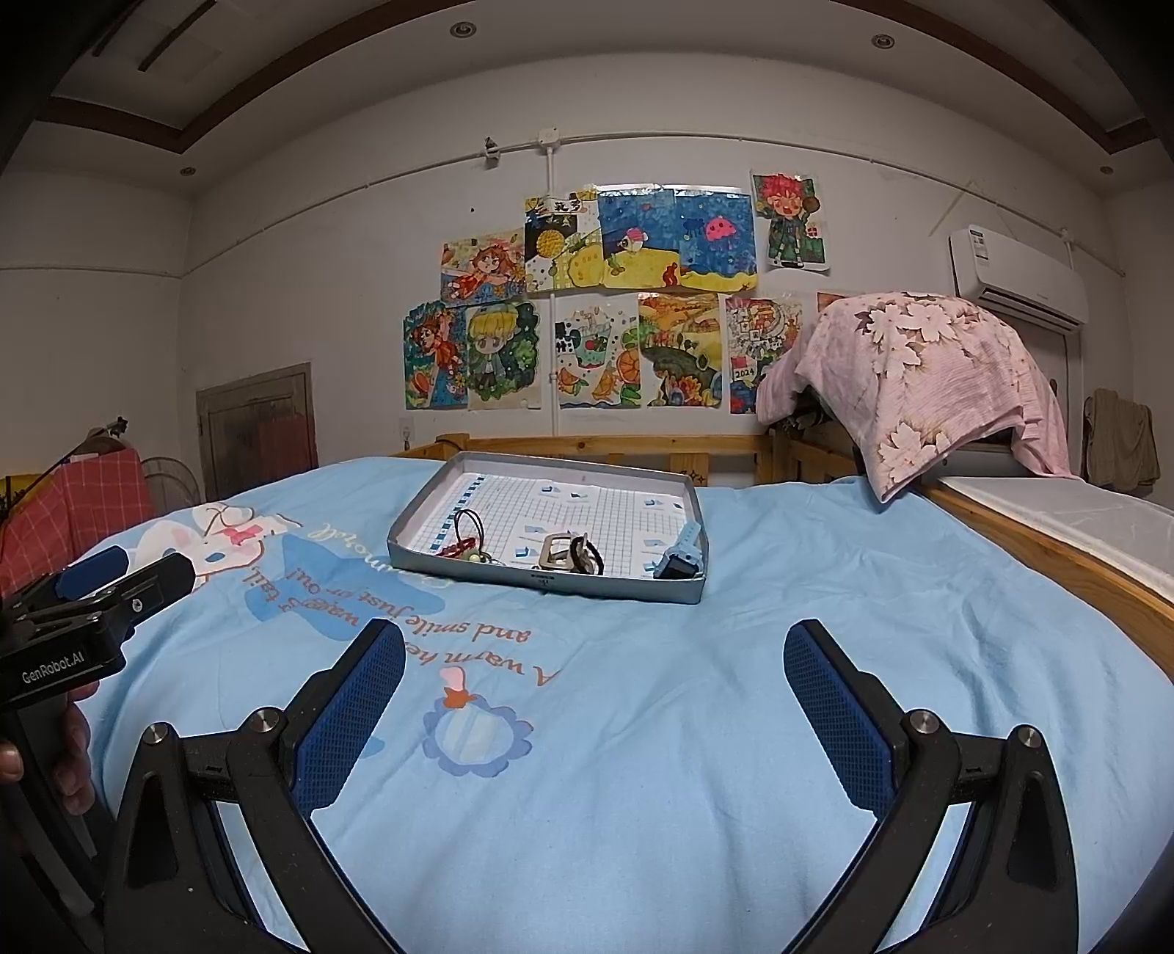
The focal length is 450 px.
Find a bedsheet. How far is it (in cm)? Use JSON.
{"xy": [661, 734], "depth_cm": 23.0}
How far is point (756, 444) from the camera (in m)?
1.35
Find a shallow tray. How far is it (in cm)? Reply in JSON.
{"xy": [547, 584], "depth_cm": 45.6}
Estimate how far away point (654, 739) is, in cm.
22.8
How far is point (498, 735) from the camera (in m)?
0.25
